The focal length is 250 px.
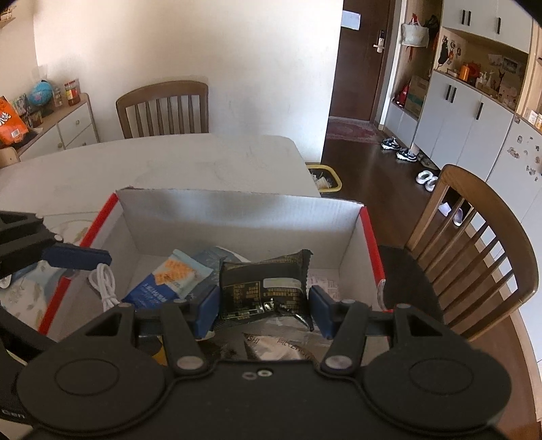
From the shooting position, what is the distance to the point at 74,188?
1.415 ft

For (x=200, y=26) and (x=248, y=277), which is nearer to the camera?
(x=248, y=277)

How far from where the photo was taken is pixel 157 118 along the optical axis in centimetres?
107.6

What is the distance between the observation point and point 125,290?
0.887 feet

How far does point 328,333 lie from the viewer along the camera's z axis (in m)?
0.100

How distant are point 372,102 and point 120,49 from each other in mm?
2728

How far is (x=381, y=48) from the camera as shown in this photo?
204.0 centimetres

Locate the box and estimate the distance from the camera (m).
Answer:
[237, 210], 0.259 m

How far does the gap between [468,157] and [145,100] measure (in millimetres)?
2101

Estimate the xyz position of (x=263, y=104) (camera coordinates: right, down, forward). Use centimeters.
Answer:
(-1.0, -62.6, 113.2)

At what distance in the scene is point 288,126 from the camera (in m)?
1.220

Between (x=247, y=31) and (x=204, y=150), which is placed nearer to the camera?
(x=204, y=150)

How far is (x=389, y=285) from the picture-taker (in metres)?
0.670

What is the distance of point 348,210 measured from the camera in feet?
0.817

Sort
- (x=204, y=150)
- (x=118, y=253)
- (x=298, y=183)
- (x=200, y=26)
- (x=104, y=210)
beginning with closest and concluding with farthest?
(x=104, y=210)
(x=118, y=253)
(x=298, y=183)
(x=204, y=150)
(x=200, y=26)

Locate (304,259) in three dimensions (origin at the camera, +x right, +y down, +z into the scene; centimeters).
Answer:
(2.4, 1.7, 15.5)

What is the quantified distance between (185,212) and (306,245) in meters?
0.141

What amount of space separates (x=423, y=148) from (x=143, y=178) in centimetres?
236.0
